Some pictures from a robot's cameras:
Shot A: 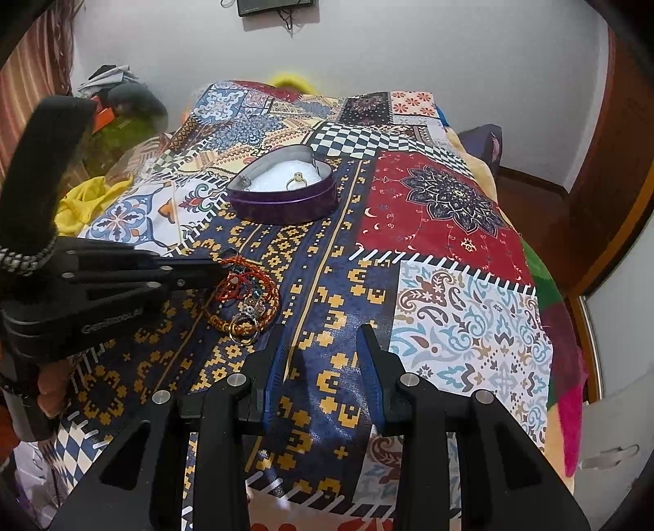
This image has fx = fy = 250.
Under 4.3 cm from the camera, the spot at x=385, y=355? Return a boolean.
False
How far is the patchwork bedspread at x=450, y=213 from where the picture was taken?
~19.9 cm
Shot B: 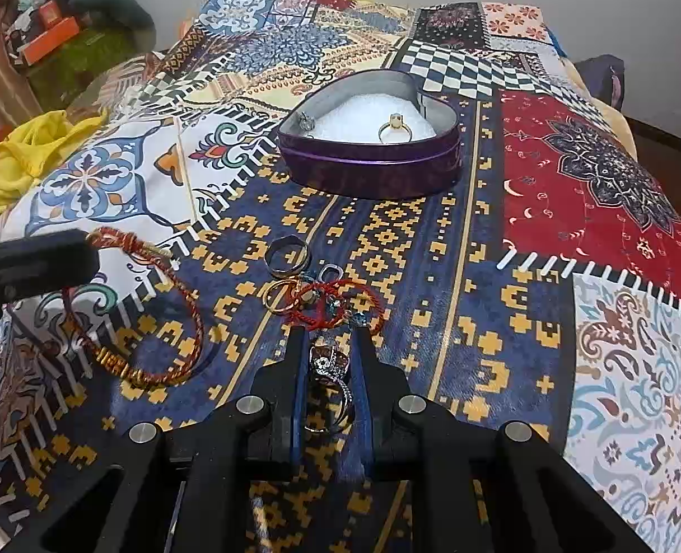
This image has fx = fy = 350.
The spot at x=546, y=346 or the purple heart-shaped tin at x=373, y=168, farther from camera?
The purple heart-shaped tin at x=373, y=168
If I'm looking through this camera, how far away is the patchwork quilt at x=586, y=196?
~15.6 cm
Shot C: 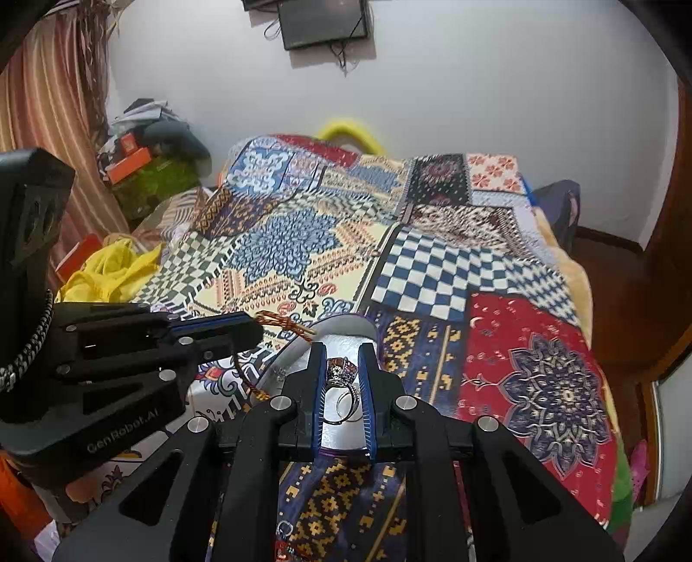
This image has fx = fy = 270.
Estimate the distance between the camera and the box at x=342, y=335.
~19.5 cm
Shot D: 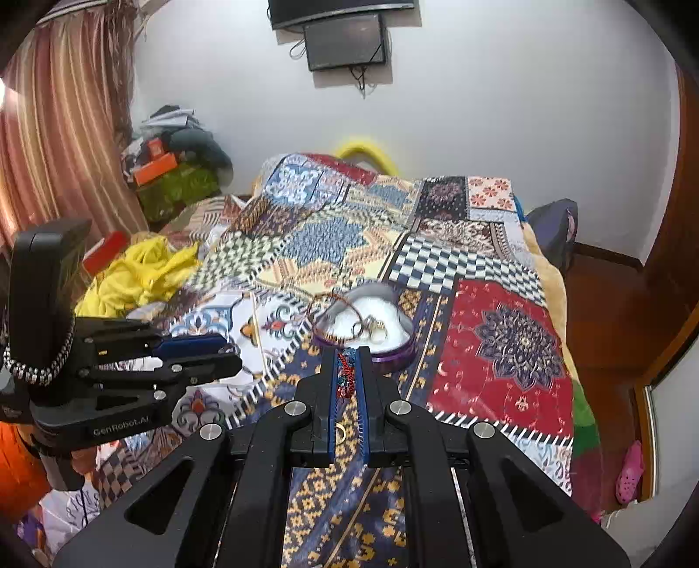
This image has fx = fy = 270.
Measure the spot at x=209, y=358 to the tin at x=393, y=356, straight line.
~15.6 cm
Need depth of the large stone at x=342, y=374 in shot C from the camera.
~12.6 cm
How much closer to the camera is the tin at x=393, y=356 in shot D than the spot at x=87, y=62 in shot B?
77.3 cm
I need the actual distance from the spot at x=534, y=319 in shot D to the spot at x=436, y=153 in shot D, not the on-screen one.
~121.5 cm
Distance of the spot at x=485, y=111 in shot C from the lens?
~88.7 cm
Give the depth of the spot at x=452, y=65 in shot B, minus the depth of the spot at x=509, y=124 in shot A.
-74.8 cm
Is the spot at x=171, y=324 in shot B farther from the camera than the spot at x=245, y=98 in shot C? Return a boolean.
False
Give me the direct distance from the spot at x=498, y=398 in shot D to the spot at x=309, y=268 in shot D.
~28.1 cm
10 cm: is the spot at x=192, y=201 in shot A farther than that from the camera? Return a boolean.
True
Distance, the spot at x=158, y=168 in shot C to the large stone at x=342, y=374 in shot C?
~168.6 cm
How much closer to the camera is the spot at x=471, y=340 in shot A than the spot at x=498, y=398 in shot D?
7.5 cm
